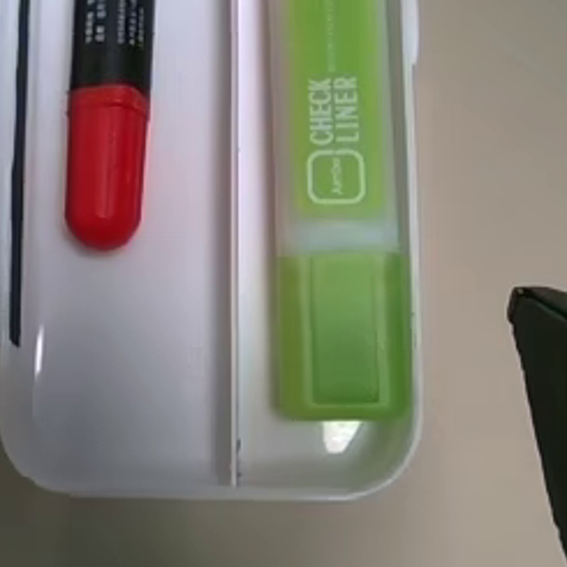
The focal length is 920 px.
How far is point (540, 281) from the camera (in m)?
0.191
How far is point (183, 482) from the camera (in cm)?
18.4
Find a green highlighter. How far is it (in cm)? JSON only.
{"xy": [345, 339], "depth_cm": 17.9}
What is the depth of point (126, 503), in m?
0.186
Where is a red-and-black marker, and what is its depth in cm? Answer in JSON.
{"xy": [107, 77], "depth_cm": 18.7}
